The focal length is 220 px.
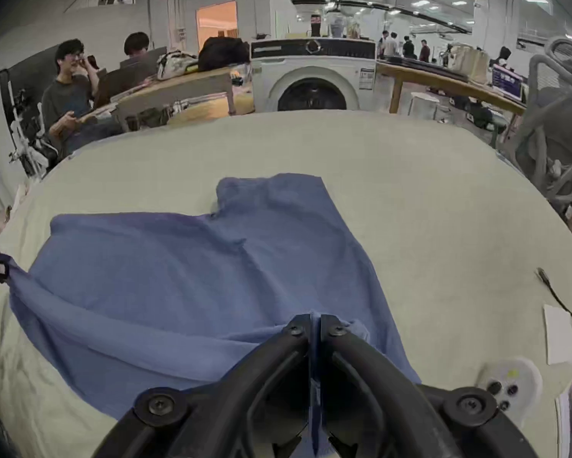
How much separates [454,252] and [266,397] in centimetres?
27.6

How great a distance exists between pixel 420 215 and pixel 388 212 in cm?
5.2

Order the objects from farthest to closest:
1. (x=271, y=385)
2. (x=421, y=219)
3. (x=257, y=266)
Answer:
(x=421, y=219)
(x=257, y=266)
(x=271, y=385)

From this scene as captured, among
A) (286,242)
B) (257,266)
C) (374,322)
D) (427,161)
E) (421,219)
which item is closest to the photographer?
(374,322)

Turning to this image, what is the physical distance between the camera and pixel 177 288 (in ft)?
0.721

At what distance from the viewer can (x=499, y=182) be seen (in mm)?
331

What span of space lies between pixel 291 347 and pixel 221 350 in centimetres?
10.8

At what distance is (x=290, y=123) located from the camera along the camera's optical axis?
0.586 m

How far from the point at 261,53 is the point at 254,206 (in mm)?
920

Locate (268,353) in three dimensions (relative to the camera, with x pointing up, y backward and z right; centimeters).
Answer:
(-4.8, -7.6, -0.8)

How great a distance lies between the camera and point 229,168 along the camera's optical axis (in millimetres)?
405

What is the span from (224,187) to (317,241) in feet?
0.497

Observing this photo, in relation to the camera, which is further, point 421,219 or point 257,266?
point 421,219

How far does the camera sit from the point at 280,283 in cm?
20.4

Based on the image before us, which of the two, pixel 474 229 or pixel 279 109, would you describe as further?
pixel 279 109

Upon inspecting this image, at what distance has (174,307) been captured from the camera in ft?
0.672

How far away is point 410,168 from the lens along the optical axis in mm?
371

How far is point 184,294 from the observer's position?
214 mm

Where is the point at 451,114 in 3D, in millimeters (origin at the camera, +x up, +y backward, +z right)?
(2022, -2674, 2833)

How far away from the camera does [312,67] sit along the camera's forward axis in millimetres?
796

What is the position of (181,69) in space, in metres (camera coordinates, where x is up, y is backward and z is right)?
(0.765, -0.806, -0.541)

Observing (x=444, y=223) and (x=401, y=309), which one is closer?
(x=401, y=309)

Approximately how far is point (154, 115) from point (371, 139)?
1516 millimetres
